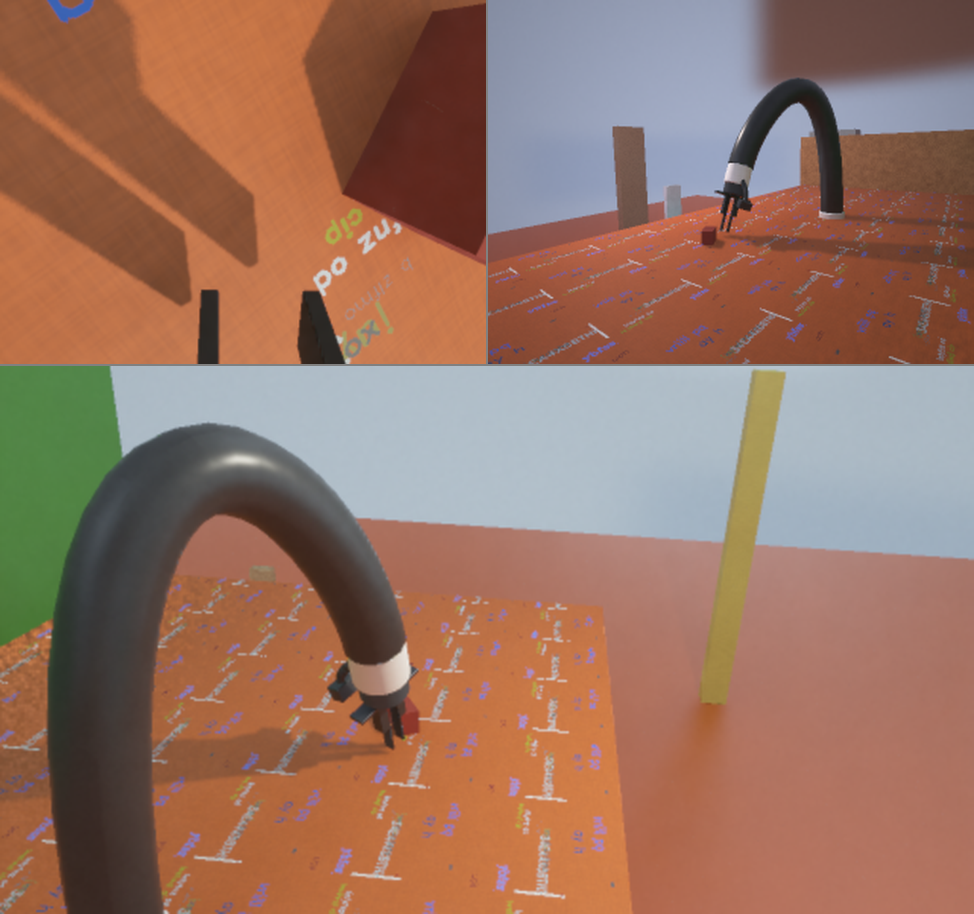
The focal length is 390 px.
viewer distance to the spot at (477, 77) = 3.4 inches
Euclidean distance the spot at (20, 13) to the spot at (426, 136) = 3.5 inches
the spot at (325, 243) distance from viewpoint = 4.3 inches
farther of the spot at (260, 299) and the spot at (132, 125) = the spot at (260, 299)
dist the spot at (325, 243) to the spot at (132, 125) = 2.4 inches
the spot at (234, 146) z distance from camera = 3.6 inches
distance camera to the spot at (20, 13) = 2.6 inches
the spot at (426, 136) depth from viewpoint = 3.6 inches
